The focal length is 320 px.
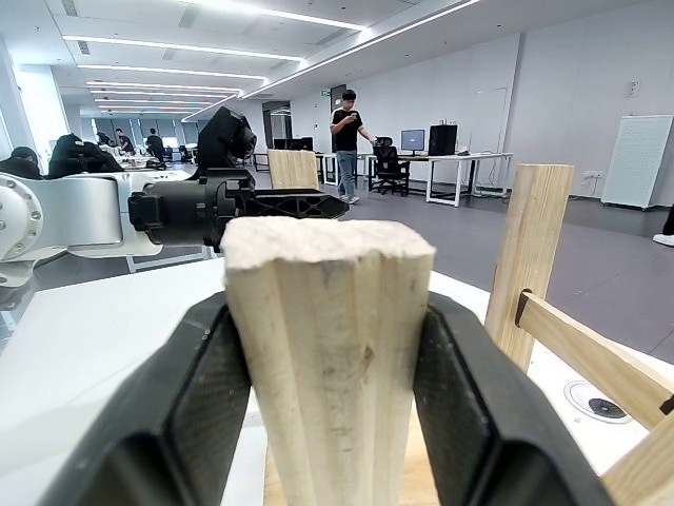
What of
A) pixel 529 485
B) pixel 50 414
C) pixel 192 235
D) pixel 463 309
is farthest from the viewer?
pixel 50 414

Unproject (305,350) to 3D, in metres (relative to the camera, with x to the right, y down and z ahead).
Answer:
(-0.007, 0.019, 0.075)

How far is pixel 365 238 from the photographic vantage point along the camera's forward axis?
75 mm

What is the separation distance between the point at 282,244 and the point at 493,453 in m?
0.06

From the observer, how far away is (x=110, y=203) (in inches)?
9.96

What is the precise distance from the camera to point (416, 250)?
0.07m

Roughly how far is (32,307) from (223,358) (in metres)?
0.69

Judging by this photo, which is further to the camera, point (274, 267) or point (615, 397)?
point (615, 397)

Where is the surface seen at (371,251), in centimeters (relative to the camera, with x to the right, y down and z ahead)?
(0.8, -0.4, 7.0)

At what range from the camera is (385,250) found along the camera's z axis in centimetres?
7.1

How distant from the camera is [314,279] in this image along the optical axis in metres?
0.07

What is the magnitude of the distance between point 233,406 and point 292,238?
0.04 metres

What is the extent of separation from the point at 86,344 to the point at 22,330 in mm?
136

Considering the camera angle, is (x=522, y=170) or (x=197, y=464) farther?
(x=522, y=170)

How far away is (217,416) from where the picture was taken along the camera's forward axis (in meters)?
0.07

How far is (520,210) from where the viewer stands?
0.19 m

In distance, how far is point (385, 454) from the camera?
0.317 ft

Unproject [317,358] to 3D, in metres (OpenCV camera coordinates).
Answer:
(-0.004, 0.021, 0.076)

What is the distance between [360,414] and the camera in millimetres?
85

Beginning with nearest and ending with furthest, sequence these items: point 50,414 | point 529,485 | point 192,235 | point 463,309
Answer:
point 529,485, point 463,309, point 192,235, point 50,414

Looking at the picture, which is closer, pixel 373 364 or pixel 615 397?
pixel 373 364

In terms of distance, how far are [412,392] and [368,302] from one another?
3.4cm

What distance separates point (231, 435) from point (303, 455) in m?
0.03
